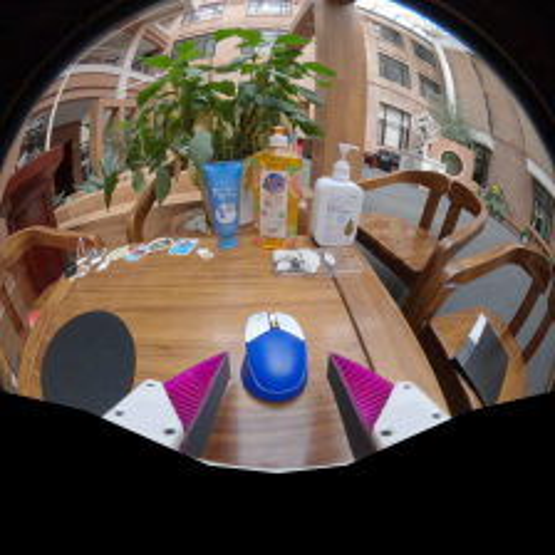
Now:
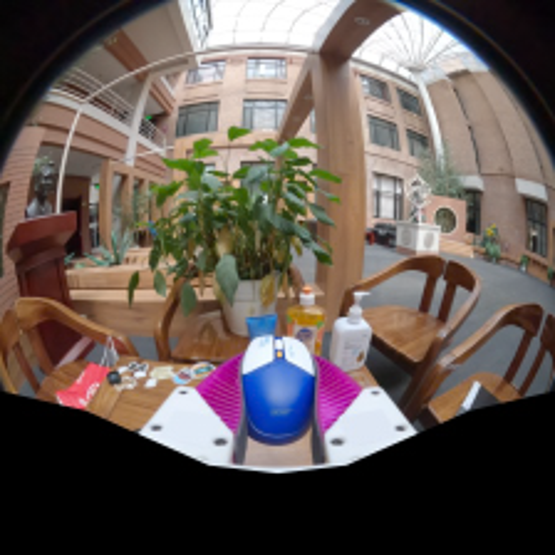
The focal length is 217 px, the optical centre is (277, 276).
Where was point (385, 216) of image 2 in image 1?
[389, 145]
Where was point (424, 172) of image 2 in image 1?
[434, 113]
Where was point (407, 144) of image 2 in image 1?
[418, 86]
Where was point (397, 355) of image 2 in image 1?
[394, 260]
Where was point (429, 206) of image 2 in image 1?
[436, 144]
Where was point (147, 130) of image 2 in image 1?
[139, 65]
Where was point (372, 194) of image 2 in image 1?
[378, 122]
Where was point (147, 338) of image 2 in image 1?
hidden
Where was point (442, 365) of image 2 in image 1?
[447, 273]
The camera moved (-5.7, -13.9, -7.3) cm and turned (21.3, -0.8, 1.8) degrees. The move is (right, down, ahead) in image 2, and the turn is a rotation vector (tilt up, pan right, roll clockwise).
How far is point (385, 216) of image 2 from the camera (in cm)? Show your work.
Match in image 1: (389, 145)
Lens distortion: too large to triangulate
Estimated depth ≈ 758.2 cm
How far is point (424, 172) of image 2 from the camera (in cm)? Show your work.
Match in image 1: (434, 113)
Lens distortion: too large to triangulate
Estimated depth ≈ 674.3 cm
